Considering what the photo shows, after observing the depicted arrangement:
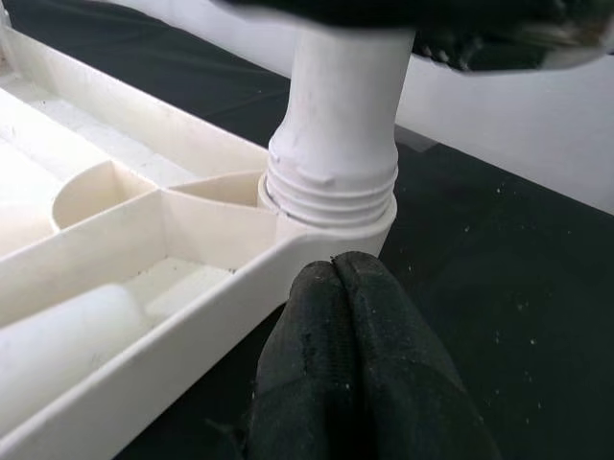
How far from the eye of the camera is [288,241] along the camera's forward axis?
15.3cm

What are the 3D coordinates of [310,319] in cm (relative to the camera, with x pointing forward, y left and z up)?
(6.7, 0.0, -1.6)

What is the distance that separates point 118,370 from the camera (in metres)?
0.097

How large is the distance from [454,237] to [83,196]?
206mm

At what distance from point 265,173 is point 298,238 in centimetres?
4.1

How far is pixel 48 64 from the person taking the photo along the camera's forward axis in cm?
31.7

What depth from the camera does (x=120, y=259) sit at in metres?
0.171

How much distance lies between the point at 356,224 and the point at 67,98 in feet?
0.949

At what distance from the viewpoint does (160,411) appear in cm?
12.9

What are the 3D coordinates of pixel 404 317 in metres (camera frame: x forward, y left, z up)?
(0.067, -0.016, -0.015)

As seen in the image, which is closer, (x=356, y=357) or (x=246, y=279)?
(x=356, y=357)

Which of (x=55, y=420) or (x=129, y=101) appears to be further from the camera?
(x=129, y=101)

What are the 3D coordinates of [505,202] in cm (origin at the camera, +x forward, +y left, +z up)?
(29.2, -14.6, 2.0)

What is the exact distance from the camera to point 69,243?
146 mm

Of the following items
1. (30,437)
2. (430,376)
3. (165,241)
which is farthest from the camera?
(165,241)

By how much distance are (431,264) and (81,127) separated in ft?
0.889

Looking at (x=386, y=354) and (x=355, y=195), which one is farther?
(x=355, y=195)

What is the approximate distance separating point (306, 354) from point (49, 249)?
0.123 meters

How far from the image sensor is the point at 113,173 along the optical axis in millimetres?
190

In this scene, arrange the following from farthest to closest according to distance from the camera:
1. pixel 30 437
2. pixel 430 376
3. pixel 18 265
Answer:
pixel 18 265
pixel 30 437
pixel 430 376

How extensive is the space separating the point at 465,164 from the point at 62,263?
0.298m

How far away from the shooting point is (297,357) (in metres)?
0.061

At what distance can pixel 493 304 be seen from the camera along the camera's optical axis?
20.7 cm
